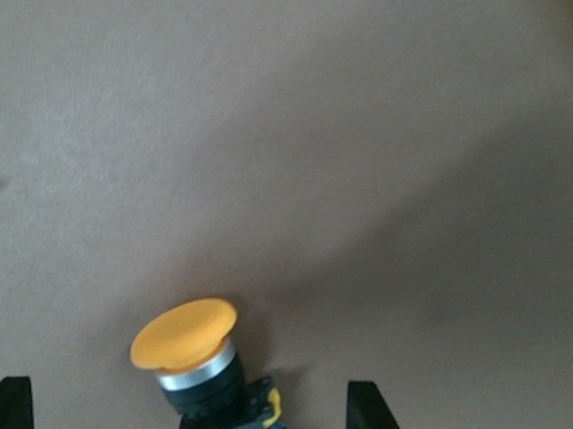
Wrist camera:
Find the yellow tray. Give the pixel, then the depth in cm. I can't find the yellow tray in this picture.
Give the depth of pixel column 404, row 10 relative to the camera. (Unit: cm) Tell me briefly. Estimated at 19 cm.
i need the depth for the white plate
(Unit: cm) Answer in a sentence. I can't find the white plate in this picture.
